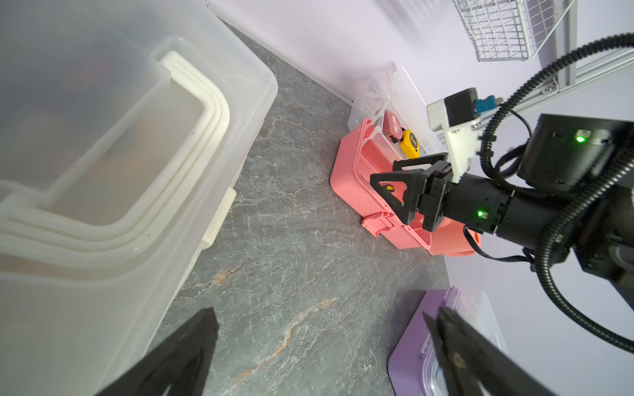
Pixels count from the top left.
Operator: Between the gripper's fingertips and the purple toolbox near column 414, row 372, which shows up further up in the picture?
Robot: the gripper's fingertips
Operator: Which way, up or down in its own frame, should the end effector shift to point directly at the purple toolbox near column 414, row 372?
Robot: down
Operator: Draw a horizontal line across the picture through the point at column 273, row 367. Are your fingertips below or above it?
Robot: above
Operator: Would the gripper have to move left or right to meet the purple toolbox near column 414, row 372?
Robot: right
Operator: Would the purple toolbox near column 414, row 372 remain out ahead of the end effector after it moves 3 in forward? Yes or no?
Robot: yes
